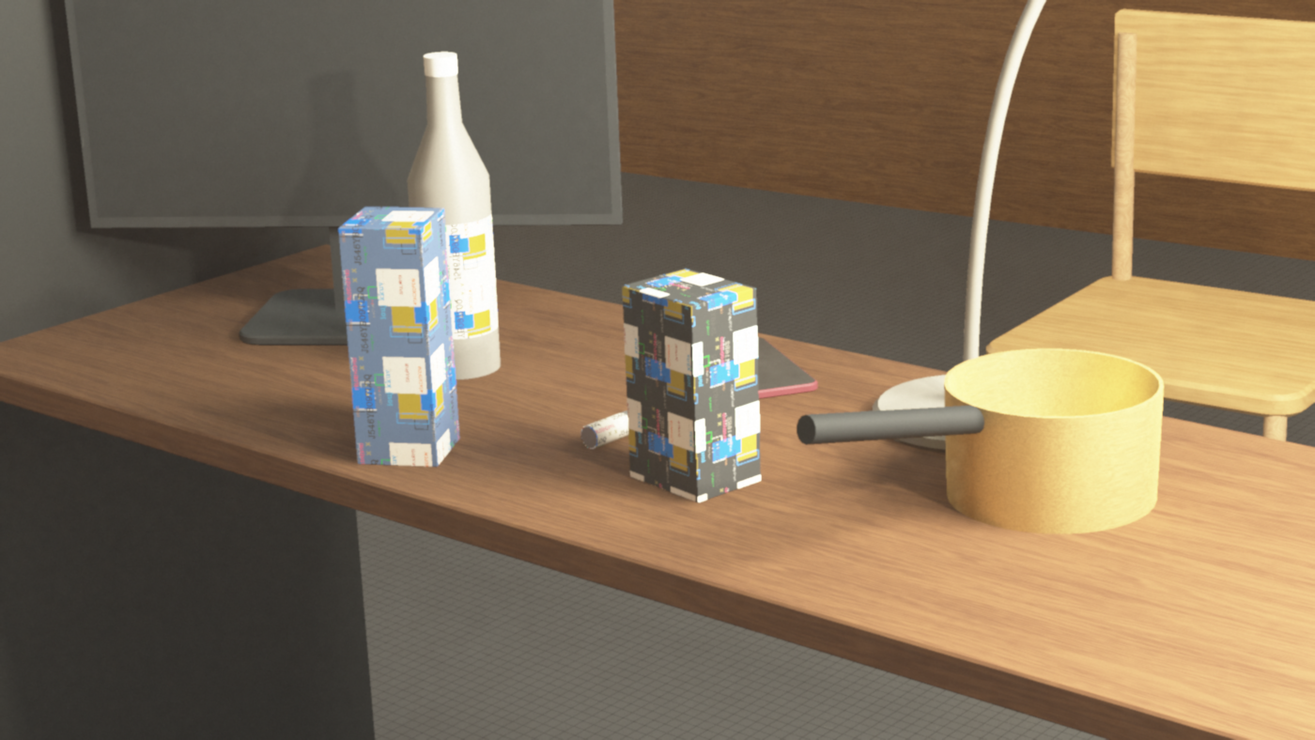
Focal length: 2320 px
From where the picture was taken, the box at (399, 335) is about 1.9 m away.
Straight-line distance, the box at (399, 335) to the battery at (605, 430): 0.2 m.
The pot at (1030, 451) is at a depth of 1.8 m.
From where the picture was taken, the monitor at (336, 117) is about 2.3 m away.
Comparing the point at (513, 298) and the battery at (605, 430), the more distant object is the point at (513, 298).
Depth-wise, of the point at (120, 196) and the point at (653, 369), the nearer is the point at (653, 369).
